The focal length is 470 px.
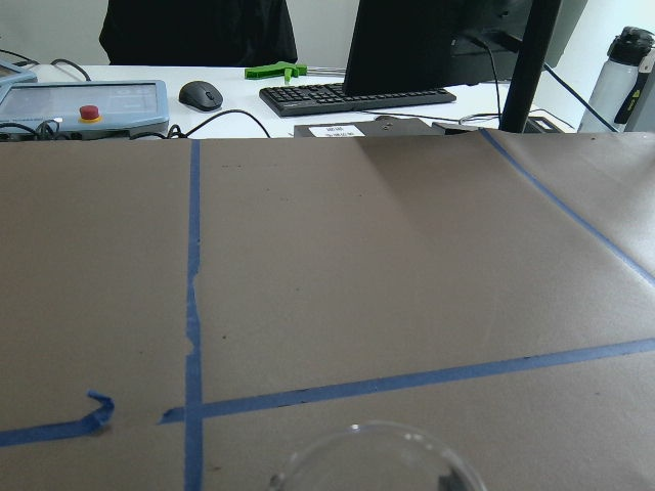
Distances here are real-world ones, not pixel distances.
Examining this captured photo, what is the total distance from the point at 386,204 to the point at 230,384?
0.271m

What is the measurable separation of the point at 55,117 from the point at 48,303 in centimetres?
58.3

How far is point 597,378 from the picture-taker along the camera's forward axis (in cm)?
32.9

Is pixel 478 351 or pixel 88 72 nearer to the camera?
pixel 478 351

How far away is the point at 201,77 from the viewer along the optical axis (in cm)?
111.9

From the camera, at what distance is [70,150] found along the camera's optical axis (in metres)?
0.541

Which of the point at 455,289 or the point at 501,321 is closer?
the point at 501,321

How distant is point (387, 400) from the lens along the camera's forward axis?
30.0 centimetres

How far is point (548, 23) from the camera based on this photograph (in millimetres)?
668

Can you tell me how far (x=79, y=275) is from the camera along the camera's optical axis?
371mm

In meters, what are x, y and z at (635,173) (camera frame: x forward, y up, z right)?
(0.627, 0.094, 0.407)

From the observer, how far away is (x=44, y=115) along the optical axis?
2.626ft

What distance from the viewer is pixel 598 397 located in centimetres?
31.6

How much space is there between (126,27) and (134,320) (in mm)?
1313

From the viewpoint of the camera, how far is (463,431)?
0.287 meters

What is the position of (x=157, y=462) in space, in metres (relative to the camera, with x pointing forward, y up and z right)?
(0.255, -0.118, -0.092)

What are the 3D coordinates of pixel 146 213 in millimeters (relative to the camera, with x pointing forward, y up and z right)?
(452, 29, -173)

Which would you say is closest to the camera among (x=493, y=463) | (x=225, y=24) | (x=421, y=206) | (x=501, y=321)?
(x=493, y=463)

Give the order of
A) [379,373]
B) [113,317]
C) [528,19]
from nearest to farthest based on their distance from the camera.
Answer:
[379,373] < [113,317] < [528,19]

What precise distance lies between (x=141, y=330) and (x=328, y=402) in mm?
140

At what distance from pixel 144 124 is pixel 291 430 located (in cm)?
68.2

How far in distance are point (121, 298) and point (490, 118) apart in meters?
0.923

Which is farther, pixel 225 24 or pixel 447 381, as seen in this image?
pixel 225 24
